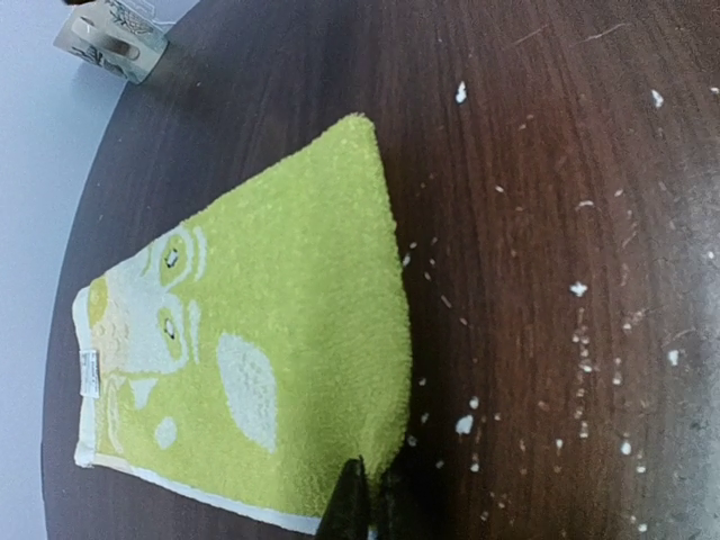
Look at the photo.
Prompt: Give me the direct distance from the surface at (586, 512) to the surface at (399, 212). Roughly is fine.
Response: I'd say 10 cm.

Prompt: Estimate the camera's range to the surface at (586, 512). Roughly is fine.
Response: Roughly 7 cm.

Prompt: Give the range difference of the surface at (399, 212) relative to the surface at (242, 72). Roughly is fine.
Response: Just about -9 cm.

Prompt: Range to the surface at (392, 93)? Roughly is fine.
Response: Estimated at 13 cm.

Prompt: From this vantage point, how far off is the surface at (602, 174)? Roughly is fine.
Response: It's about 9 cm away.

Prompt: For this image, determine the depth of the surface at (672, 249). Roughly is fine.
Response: Looks like 7 cm.

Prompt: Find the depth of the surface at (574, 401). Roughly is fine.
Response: 8 cm from the camera.

